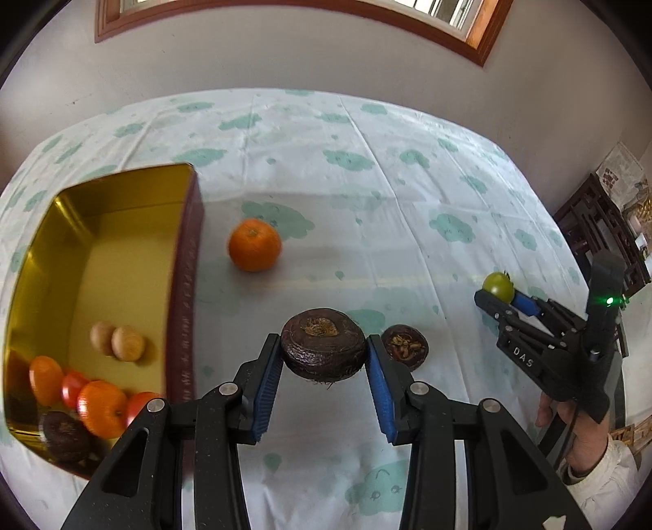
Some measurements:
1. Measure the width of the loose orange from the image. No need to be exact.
approximately 4 centimetres
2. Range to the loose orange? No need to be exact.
approximately 17 centimetres
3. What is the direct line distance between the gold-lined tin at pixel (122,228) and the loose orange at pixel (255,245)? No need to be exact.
approximately 15 centimetres
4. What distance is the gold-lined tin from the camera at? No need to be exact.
approximately 18 centimetres
